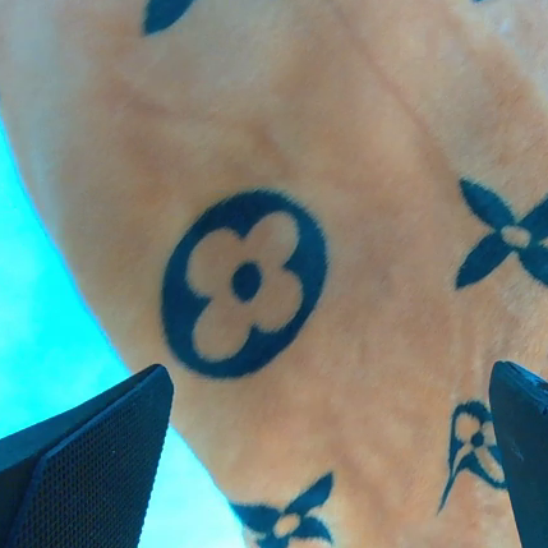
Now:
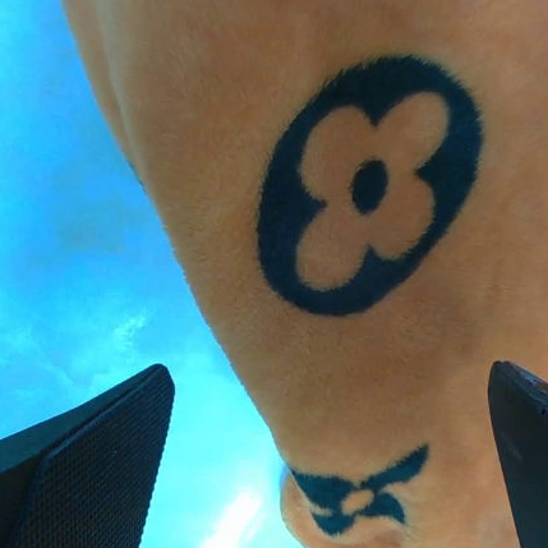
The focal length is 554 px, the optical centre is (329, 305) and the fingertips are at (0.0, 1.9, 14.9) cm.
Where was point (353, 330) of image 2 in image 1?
[249, 387]
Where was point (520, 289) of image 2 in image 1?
[387, 342]
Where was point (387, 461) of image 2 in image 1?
[300, 489]
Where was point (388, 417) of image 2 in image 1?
[294, 452]
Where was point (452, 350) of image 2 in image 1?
[339, 395]
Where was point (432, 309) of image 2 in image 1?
[315, 365]
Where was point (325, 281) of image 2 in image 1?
[220, 353]
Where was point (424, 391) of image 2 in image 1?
[320, 430]
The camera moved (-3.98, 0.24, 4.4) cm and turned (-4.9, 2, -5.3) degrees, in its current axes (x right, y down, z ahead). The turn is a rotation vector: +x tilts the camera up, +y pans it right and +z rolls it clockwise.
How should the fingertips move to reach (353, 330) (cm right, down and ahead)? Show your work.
In image 1: (249, 387)
Lens distortion: small
Without the rotation = (249, 387) rotated by (4.9, -2, 5.3) degrees = (225, 331)
Parallax in x = 225 - 353 = -128 px
Pixels from centre = 225 - 329 = -104 px
Depth = (focal length * move right - pixels from centre * move ahead) / parallax = (554 * (-3.98) - (-104) * 4.4) / (-128) = (-2204.92 - (-457.6)) / (-128) = -1747.32 / (-128) = 13.7 cm
Right of the camera = (x - centre x) * depth / focal length = (353 - 329) * 13.7 / 554 = 0.6 cm
Down from the camera = (y - centre y) * depth / focal length = (330 - 305) * 13.7 / 554 = 0.6 cm
From the fingertips = (right, down, depth) - fingertips = (0.6, 0.6, 13.7) - (0.0, 1.9, 14.9) = (0.6, -1.3, -1.2) cm
Between the fingers? no
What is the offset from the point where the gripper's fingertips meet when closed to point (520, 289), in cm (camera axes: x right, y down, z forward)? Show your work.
In image 1: (387, 342)
Lens distortion: small
Without the rotation = (387, 342) rotated by (4.9, -2, 5.3) degrees = (366, 299)
Parallax in x = 366 - 520 = -154 px
Pixels from centre = 366 - 329 = 37 px
Depth = (focal length * move right - pixels from centre * move ahead) / parallax = (554 * (-3.98) - 37 * 4.4) / (-154) = (-2204.92 - 162.8) / (-154) = -2367.72 / (-154) = 15.4 cm
Right of the camera = (x - centre x) * depth / focal length = (520 - 329) * 15.4 / 554 = 5.3 cm
Down from the camera = (y - centre y) * depth / focal length = (289 - 305) * 15.4 / 554 = -0.4 cm
From the fingertips = (right, down, depth) - fingertips = (5.3, -0.4, 15.4) - (0.0, 1.9, 14.9) = (5.3, -2.3, 0.5) cm
Between the fingers? no
